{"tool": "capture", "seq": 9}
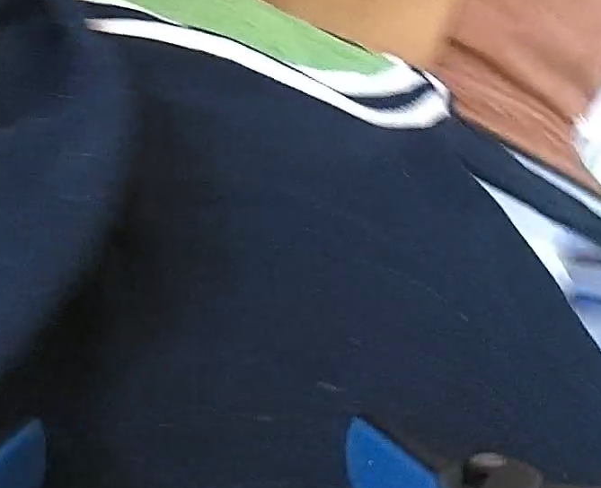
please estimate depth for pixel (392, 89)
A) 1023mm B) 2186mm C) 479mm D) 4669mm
C
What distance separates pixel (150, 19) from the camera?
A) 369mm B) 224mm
A
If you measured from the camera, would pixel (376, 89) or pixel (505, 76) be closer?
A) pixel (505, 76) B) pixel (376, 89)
B
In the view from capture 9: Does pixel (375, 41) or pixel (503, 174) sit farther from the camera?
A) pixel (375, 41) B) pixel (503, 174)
A
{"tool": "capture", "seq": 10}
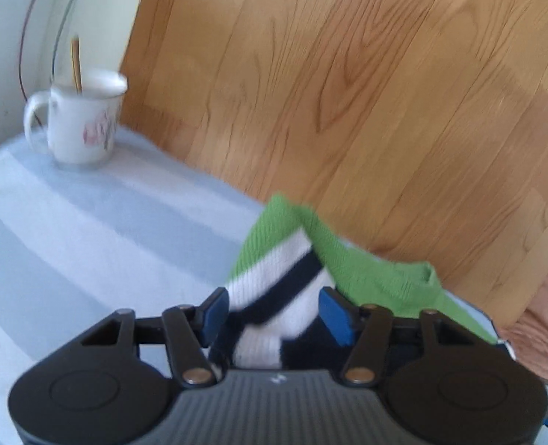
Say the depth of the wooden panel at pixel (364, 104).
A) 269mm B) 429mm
A
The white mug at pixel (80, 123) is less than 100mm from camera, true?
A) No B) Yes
A
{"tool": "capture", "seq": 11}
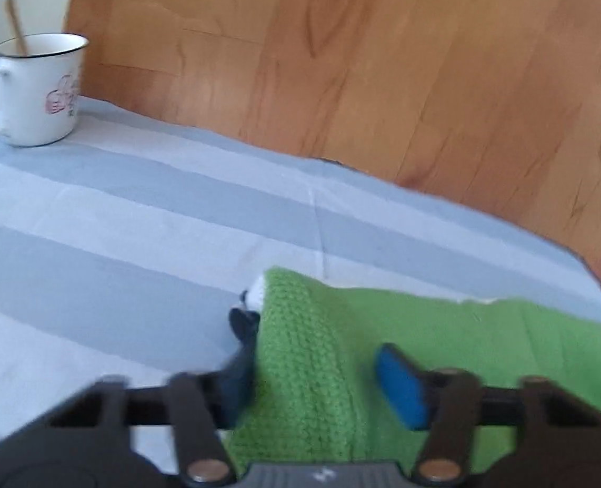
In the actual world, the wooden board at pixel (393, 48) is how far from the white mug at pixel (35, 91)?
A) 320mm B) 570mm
A
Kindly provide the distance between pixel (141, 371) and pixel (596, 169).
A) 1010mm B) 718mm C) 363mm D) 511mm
D
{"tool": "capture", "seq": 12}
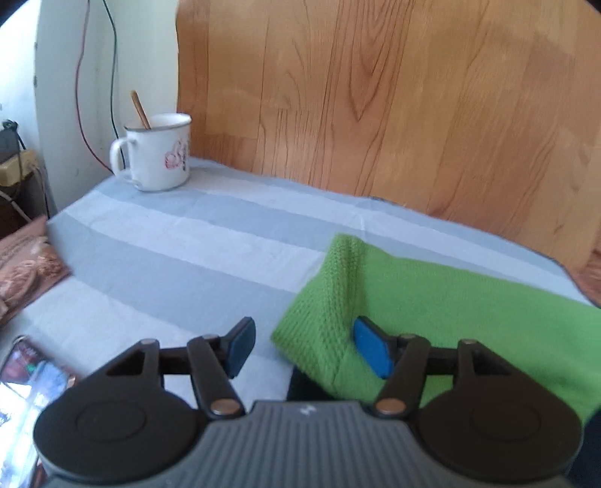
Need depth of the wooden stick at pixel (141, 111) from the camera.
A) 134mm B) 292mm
B
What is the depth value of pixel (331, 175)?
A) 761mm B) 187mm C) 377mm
C
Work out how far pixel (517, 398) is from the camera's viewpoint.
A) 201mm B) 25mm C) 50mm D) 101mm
C
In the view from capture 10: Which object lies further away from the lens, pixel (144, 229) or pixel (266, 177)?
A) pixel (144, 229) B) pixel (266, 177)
B
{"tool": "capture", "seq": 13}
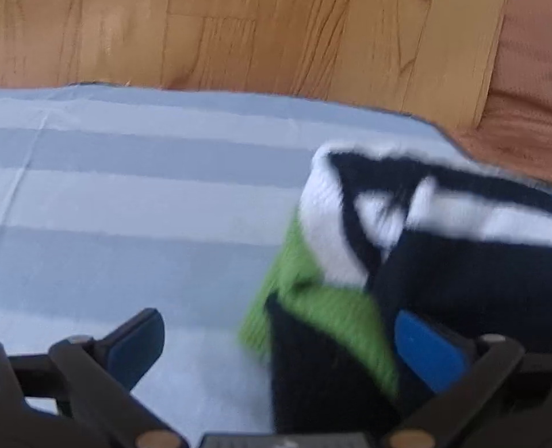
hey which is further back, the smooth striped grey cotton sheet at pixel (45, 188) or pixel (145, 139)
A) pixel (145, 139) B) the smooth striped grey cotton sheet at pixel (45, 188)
A
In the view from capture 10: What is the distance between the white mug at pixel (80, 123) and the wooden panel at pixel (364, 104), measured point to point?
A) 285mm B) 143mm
A
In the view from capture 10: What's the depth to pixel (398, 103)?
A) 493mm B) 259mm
B
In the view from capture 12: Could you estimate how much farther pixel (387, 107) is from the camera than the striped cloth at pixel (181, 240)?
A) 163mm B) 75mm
B
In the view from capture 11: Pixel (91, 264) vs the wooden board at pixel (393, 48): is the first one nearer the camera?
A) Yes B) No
A
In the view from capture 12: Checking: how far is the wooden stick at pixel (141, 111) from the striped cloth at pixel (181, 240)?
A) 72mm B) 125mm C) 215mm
C
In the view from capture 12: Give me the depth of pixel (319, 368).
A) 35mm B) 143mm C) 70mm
B
